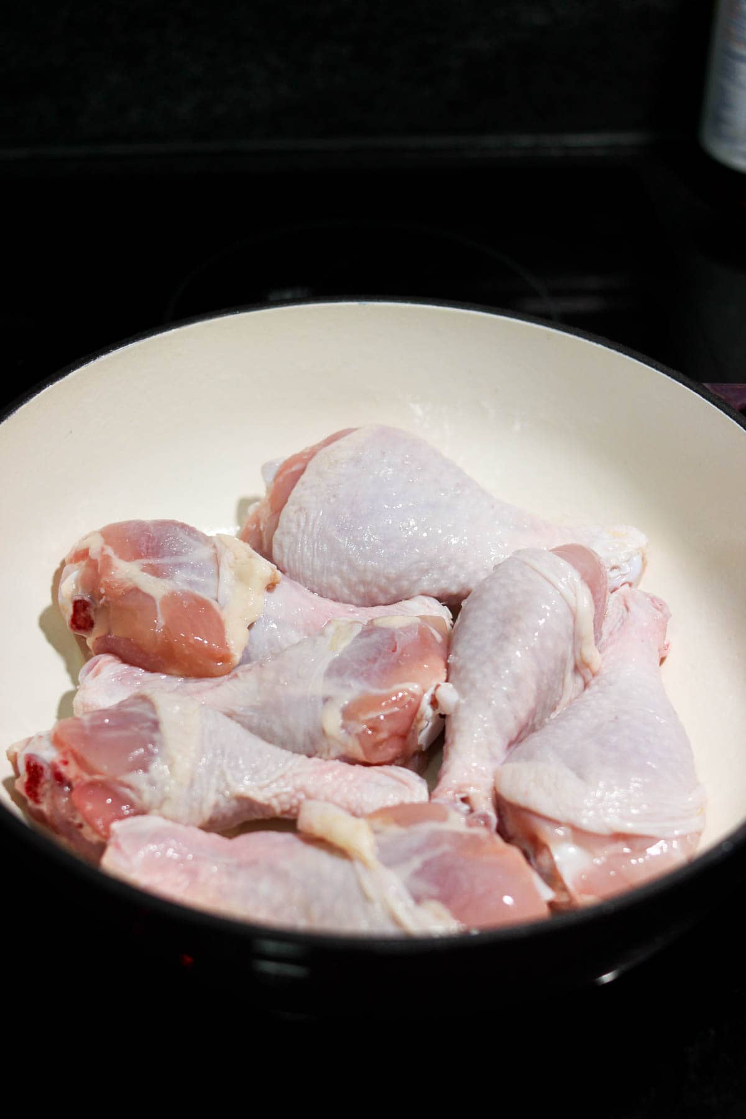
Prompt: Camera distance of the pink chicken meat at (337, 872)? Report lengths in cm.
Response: about 47.2 cm

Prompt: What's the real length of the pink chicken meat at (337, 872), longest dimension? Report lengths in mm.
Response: about 130 mm

